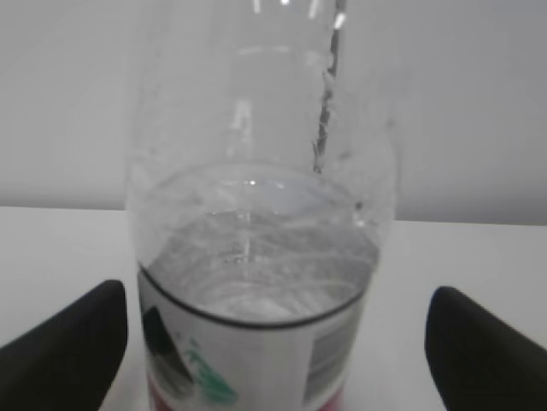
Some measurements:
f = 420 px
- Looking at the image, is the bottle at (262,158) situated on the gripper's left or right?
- Left
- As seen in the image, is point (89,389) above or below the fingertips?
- Below
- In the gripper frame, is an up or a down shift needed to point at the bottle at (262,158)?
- Down
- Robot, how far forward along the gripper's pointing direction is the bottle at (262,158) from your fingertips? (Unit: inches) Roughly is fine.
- Around 9 in
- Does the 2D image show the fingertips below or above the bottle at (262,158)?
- Below
